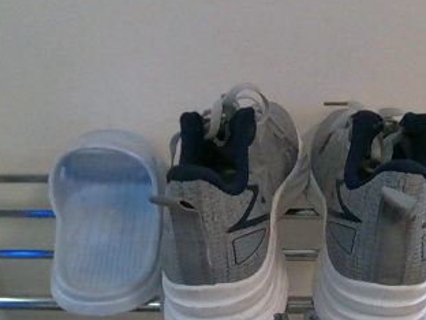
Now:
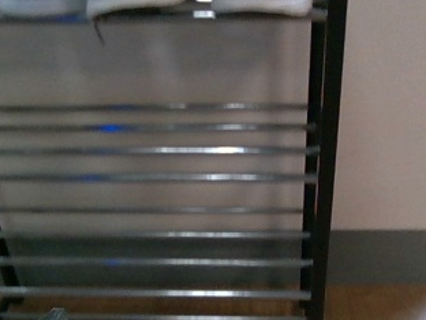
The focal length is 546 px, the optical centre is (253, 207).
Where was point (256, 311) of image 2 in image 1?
out of view
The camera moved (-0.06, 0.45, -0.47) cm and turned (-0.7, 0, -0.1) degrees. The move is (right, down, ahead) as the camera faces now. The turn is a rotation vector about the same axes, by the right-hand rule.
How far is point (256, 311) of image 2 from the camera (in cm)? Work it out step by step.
Match in image 1: out of view, so can't triangulate
Depth ≈ 86.5 cm
